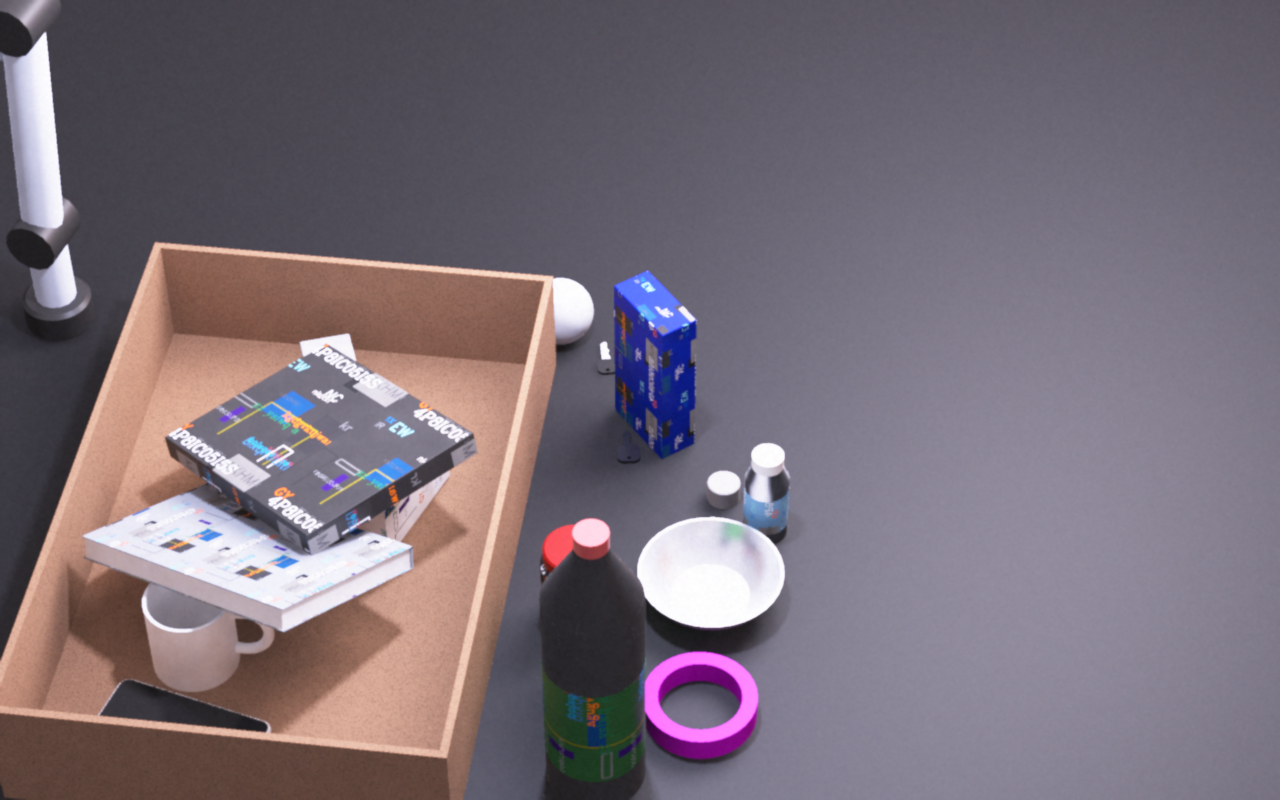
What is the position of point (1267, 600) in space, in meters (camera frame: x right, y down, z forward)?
(0.585, 0.187, 2.720)

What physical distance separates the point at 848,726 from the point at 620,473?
1.231ft

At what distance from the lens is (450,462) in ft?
8.783

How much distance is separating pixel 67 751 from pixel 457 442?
451mm

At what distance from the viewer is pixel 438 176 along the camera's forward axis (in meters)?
3.151

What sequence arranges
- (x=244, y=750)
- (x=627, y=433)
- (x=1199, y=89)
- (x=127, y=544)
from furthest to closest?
(x=1199, y=89), (x=627, y=433), (x=127, y=544), (x=244, y=750)

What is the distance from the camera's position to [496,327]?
9.544 feet

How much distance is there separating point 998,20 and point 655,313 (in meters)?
0.795

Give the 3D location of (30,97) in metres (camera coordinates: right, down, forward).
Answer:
(-0.576, -0.286, 2.756)

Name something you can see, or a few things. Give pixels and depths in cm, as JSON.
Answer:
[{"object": "key", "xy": [605, 362], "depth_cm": 294.2}, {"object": "cylinder", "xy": [723, 490], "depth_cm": 279.0}]

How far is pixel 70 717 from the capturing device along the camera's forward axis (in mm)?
2471

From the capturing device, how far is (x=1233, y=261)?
3.052m

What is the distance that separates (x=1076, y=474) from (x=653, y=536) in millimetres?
419

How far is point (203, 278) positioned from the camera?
2.913 m

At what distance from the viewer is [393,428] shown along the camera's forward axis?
2706 mm

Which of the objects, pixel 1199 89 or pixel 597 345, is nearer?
pixel 597 345

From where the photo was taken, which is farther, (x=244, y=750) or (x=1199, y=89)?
(x=1199, y=89)

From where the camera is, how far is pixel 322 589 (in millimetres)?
2542
